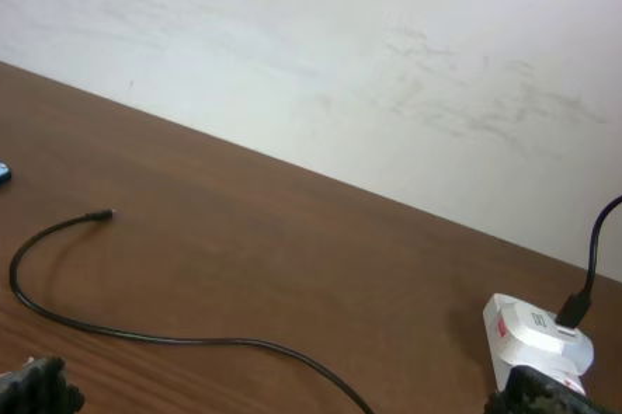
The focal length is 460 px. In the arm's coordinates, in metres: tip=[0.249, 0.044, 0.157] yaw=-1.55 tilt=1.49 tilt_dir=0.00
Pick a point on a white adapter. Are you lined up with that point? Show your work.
White adapter: at (531, 343)
Spot straight below the gripper: below the image
Gap right in the image ≈ 0.221 m
Gap up in the image ≈ 0.186 m
Image right, in the arm's axes = (cos(yaw), sin(yaw)) = (cos(-1.55), sin(-1.55)) = (0.021, -1.000)
Image up, in the arm's axes = (-sin(yaw), cos(yaw)) = (1.000, 0.021)
Move = gap right × image right + gap up × image up = 0.221 × (0.021, -1.000) + 0.186 × (1.000, 0.021) = (0.191, -0.217) m
Target = tip + move = (0.249, 0.044) + (0.191, -0.217) = (0.440, -0.173) m
Length of the move = √(0.191² + (-0.217)²) = 0.289 m
Lined up (within 0.02 m)? 0.289 ≥ 0.02, so no
